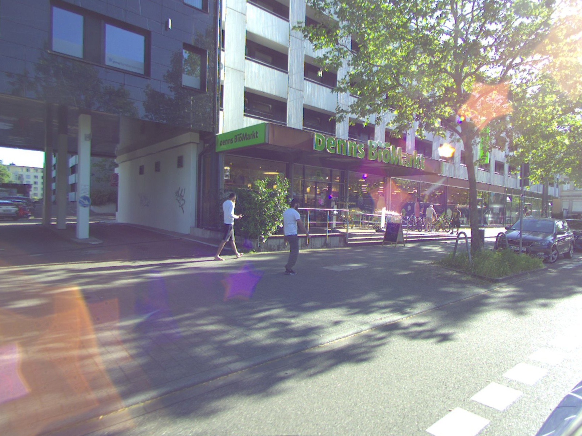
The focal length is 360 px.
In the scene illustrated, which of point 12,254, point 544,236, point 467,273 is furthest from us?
point 544,236

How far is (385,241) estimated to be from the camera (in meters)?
16.0

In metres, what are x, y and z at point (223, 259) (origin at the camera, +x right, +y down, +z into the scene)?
(-1.79, 1.06, 9.58)

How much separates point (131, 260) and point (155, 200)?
9.97 metres

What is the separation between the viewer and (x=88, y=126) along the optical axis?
12507mm

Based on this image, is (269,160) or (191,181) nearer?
(191,181)

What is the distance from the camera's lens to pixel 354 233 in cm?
1572

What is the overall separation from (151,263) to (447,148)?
106 ft

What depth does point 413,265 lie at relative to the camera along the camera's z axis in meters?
9.73

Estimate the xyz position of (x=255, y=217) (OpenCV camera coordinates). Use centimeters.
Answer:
(-112, -2, 1137)

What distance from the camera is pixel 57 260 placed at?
8.52 metres

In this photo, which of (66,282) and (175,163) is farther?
(175,163)

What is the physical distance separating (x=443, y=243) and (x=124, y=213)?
18095 mm

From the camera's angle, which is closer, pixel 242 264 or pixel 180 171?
pixel 242 264

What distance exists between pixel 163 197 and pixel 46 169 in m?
7.72

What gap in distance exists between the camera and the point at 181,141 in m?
15.4

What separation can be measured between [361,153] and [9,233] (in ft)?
48.0

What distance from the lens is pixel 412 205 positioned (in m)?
24.4

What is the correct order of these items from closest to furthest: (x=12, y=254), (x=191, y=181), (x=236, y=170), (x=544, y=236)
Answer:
(x=12, y=254)
(x=544, y=236)
(x=191, y=181)
(x=236, y=170)

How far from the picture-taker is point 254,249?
11.5 metres

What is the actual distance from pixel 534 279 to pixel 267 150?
9414 mm

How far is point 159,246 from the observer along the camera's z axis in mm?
11609

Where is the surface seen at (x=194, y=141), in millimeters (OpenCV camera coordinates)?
(-4028, -3076, 15028)
